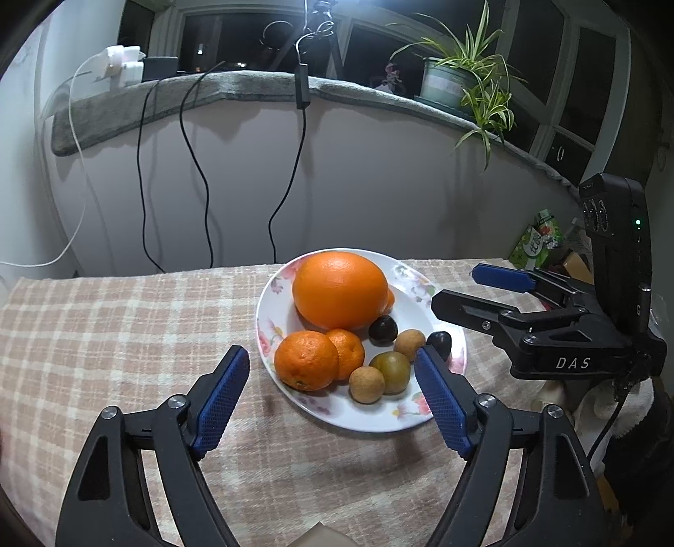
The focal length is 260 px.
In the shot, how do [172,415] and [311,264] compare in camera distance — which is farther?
[311,264]

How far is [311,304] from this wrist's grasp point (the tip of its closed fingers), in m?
0.061

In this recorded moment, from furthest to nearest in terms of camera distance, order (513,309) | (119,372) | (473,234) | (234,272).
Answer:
(473,234) → (234,272) → (119,372) → (513,309)

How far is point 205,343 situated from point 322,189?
31.6cm

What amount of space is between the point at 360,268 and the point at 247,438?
149 mm

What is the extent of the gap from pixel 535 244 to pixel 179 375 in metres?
0.892

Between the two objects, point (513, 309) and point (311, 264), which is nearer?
point (513, 309)

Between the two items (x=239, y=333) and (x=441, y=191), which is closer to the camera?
(x=239, y=333)

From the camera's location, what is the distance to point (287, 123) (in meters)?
0.319

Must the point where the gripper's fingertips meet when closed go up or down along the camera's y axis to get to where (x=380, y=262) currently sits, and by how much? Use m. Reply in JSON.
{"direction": "up", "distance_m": 0.052}

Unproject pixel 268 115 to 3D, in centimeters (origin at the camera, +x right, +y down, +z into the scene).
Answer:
(-8.9, -23.0, 30.3)

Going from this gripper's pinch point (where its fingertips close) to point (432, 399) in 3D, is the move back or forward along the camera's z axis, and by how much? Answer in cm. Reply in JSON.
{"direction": "back", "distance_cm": 4.0}

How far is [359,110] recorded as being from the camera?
12.97 inches

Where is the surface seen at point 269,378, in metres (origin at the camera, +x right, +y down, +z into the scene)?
(-0.048, 0.076, 0.184)

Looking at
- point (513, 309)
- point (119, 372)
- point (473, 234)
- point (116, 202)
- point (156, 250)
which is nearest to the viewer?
point (513, 309)

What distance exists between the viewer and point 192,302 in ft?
0.712

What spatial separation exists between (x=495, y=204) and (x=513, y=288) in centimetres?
48.4

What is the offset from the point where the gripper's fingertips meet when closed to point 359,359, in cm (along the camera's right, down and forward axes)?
(2.0, 2.2, 4.5)

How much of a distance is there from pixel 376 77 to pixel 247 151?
0.891m

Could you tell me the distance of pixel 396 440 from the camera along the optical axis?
16.3 centimetres

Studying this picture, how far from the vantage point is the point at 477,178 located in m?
0.473

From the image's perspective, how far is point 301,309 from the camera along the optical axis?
19.5 cm

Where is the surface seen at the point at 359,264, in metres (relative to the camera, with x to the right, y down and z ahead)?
(0.020, -0.011, 0.193)

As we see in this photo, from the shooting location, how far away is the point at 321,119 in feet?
1.075

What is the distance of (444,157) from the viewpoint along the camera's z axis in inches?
16.58

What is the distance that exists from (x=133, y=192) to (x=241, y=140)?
0.646 feet

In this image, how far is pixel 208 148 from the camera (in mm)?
310
